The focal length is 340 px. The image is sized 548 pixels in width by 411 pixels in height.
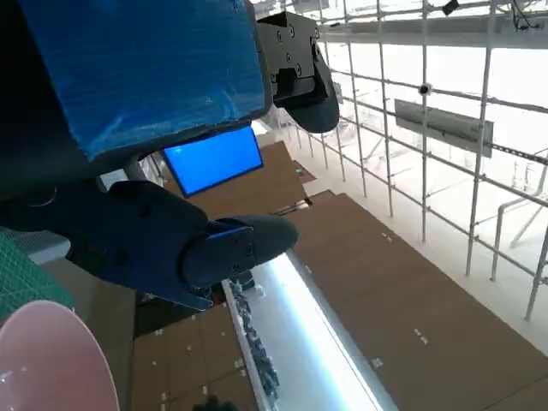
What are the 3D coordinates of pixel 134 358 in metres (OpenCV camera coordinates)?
(-1.175, 1.283, 2.836)

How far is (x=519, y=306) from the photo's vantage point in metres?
2.715

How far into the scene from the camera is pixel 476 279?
3.042 meters

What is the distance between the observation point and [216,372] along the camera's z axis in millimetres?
2564

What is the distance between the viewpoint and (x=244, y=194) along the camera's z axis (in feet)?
13.478

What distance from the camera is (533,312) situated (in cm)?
264.0

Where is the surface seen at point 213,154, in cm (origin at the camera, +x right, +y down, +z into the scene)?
(-25.3, -22.7, 143.5)

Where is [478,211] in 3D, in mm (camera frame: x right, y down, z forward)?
(2027, 42, 3289)

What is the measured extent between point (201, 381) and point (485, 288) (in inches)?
99.89

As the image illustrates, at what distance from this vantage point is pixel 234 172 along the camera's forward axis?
1521 millimetres

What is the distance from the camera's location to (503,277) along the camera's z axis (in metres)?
2.975

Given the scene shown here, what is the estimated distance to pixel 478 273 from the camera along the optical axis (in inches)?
121.68

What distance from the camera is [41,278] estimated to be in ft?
1.720

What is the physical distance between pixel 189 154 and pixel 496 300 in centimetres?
283.0
